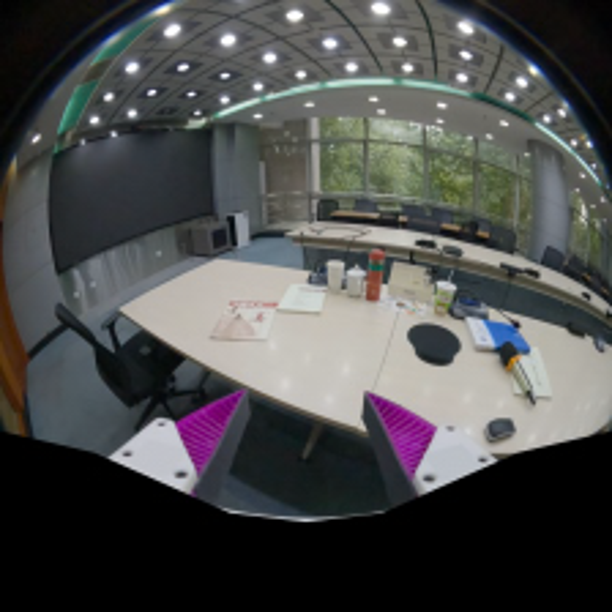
Input: From the camera, how far is pixel x=170, y=438?
Output: about 0.082 meters
Input: Where in the image do you see a large pale meeting table, and how far from the camera (in metres)?
Output: x=301, y=356, 0.721 meters
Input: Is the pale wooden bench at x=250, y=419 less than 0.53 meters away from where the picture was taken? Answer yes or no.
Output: I don't see any pale wooden bench in this image.
